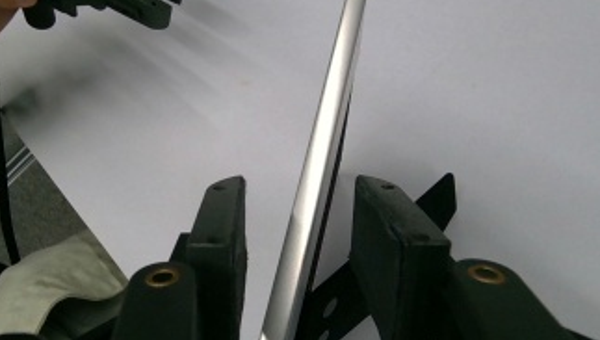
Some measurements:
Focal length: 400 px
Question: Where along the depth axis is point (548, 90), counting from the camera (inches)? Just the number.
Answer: 10.4

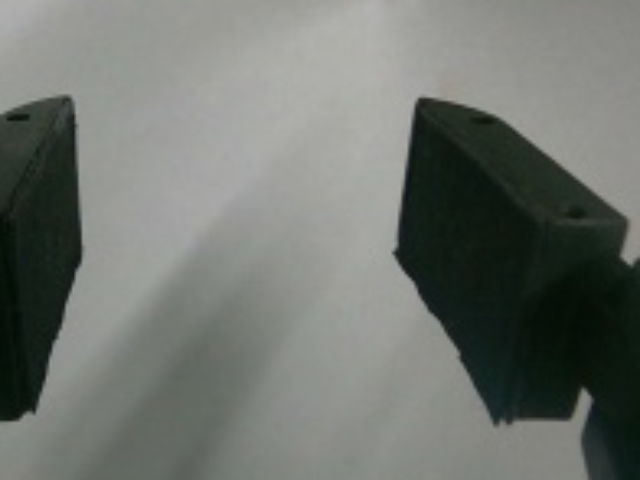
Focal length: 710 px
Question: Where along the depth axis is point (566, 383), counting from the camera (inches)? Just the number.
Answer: 3.5

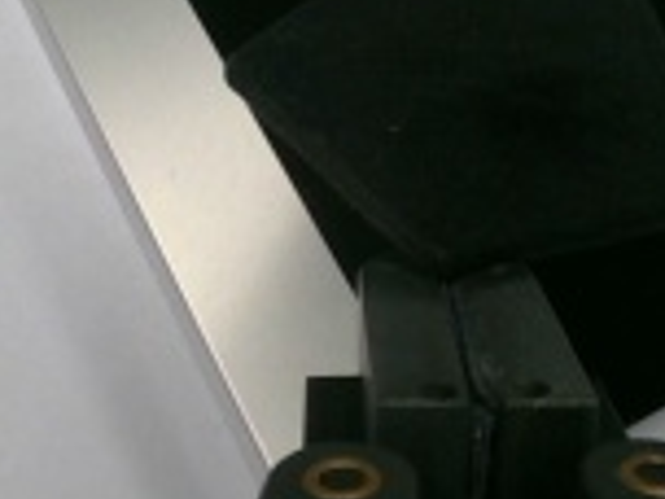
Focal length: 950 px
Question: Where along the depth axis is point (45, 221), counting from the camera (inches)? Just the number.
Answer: 7.4

